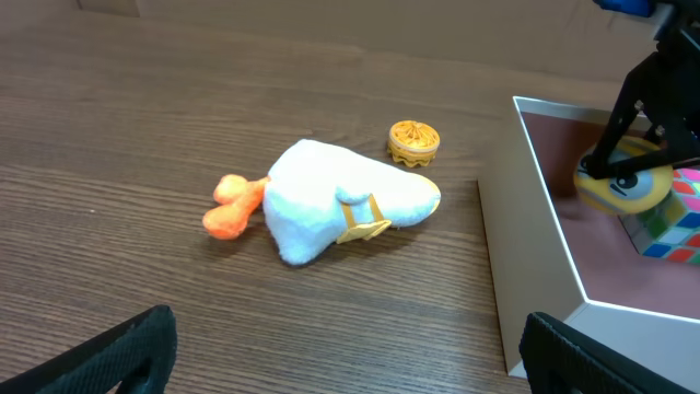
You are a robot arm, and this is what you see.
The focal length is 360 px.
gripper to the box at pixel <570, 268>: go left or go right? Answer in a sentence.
The lateral correction needed for the box at pixel <570, 268> is to the right.
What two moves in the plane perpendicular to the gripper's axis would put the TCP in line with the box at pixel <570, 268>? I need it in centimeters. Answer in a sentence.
In the gripper frame, pointing the fingers straight at the box at pixel <570, 268> calls for a shift of 10.6 centimetres right and 3.4 centimetres down.
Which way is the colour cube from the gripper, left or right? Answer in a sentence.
With the gripper as reference, the colour cube sits to the right.
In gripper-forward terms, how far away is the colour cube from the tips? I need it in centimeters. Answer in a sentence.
The forward distance from the fingertips along the gripper's axis to the colour cube is 17.3 centimetres.
